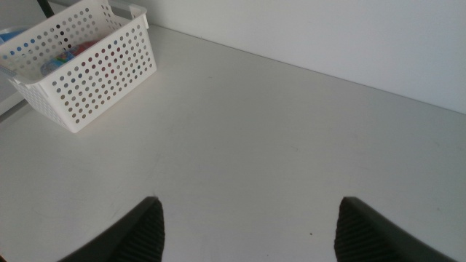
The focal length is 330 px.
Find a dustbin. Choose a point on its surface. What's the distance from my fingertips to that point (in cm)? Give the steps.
Where the fingertips would meet: at (251, 218), depth ≈ 11.9 cm
Dustbin: at (95, 69), depth ≈ 62.1 cm
Forward = object depth - fingertip depth = 62.1 - 11.9 = 50.2 cm
Right of the fingertips ≈ -26.5 cm
Down from the fingertips ≈ -14.6 cm
Distance = √(forward² + right² + down²) = √(50.2² + (-26.5)² + (-14.6)²) = 58.6 cm
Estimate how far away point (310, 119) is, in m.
0.620
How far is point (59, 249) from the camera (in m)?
0.497
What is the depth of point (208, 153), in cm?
59.2
